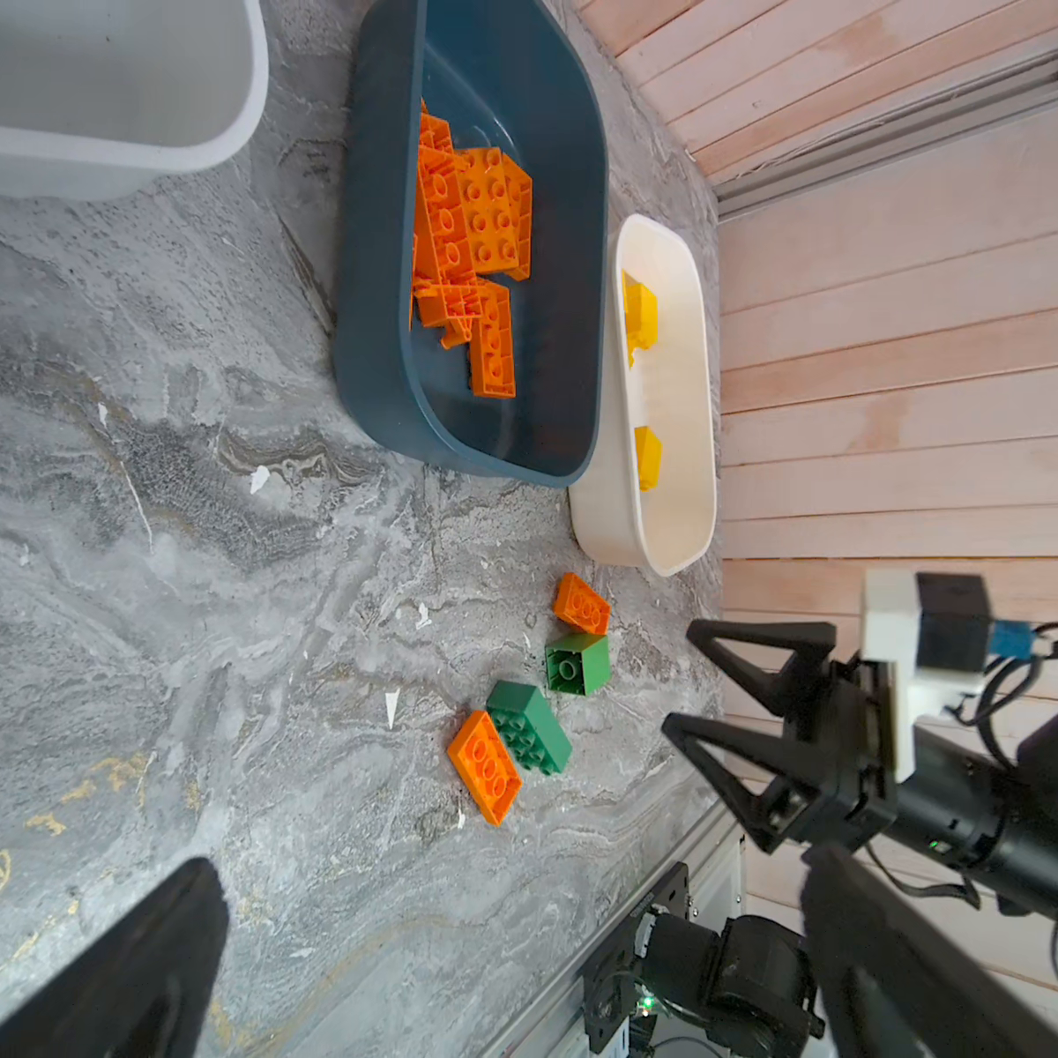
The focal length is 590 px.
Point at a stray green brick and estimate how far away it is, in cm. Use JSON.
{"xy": [520, 711], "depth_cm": 36.8}
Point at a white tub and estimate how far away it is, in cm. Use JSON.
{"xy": [666, 398], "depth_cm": 54.6}
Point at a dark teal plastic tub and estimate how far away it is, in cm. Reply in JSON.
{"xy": [479, 56], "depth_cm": 34.7}
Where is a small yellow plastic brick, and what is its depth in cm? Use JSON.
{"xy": [655, 457], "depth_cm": 50.7}
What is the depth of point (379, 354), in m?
0.256
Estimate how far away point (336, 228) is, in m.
0.296
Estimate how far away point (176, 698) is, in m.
0.235
